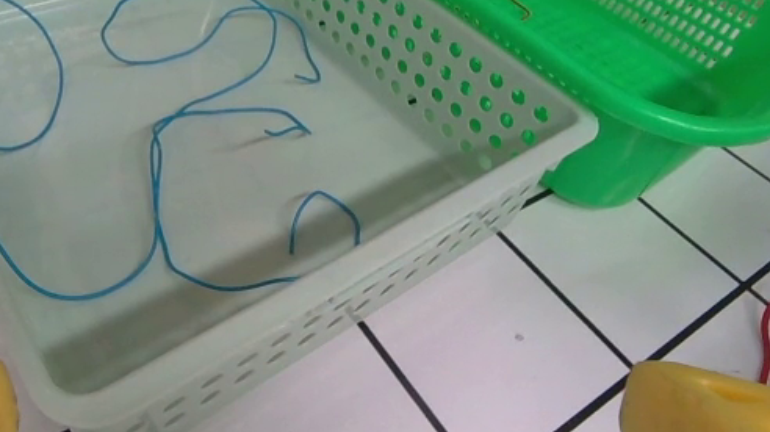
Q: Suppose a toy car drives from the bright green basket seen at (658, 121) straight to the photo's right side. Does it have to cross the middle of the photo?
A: no
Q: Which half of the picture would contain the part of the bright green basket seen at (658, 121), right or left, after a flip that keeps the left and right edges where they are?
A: right
